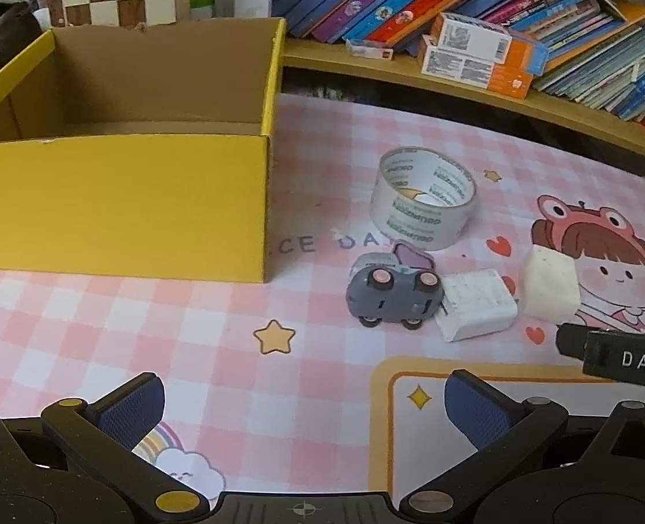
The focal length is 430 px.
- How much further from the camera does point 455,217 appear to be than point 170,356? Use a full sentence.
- Point 455,217 sits deeper in the scene than point 170,356, by 6.6 centimeters.
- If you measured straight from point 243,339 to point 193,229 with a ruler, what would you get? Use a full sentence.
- The segment joining point 243,339 and point 193,229 has a length of 7.6 centimeters.
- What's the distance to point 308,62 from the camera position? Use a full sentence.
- From the lens, point 308,62 is about 48.8 centimeters away.
